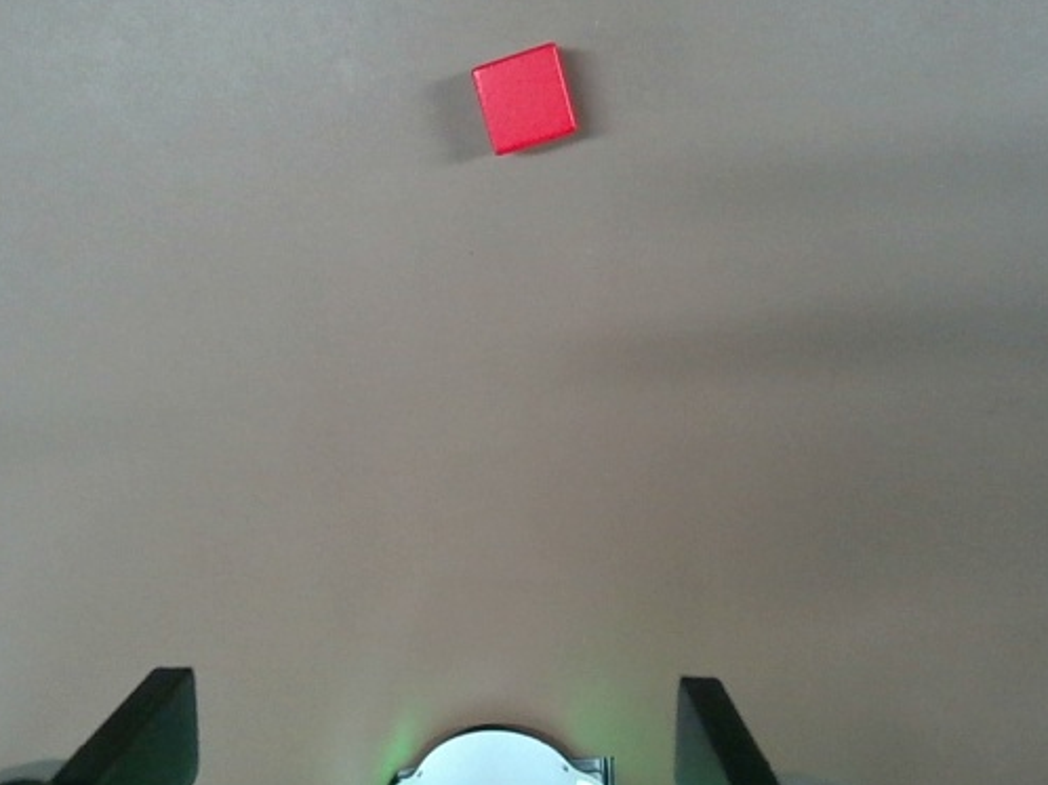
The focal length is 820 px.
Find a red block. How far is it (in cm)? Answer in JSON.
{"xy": [520, 87], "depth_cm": 46.1}
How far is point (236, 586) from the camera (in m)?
0.65
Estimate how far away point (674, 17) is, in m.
0.49
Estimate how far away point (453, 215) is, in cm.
53.6
